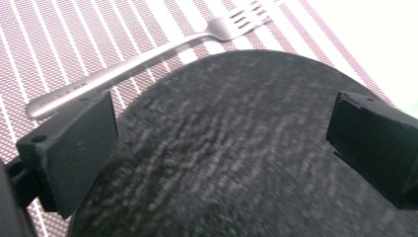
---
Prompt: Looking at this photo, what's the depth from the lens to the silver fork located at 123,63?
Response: approx. 0.153 m

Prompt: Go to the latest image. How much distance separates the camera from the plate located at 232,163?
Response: approx. 0.128 m

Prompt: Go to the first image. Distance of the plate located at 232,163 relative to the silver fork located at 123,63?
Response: approx. 0.104 m

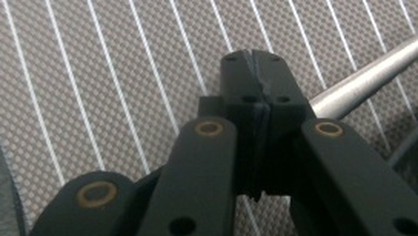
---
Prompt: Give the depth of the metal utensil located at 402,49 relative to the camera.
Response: approx. 0.113 m

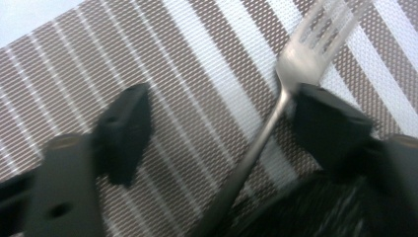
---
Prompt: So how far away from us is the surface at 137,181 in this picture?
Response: approx. 0.104 m

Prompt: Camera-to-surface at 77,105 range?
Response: approx. 0.104 m

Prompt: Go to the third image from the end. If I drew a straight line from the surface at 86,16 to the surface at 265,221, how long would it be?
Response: approx. 0.190 m

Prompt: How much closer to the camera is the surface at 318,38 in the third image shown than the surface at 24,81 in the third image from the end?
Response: 0.030 m

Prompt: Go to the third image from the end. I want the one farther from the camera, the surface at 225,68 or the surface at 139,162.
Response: the surface at 225,68

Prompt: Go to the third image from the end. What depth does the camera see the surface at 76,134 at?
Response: approx. 0.064 m

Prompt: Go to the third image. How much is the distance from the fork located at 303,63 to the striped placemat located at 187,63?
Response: approx. 0.058 m

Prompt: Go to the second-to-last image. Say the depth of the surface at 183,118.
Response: approx. 0.109 m

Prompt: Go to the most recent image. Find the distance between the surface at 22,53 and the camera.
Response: approx. 0.105 m

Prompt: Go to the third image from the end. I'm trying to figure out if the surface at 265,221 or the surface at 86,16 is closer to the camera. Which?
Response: the surface at 265,221

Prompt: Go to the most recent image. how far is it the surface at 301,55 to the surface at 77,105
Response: approx. 0.114 m

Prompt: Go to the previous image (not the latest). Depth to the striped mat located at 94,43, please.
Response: approx. 0.110 m

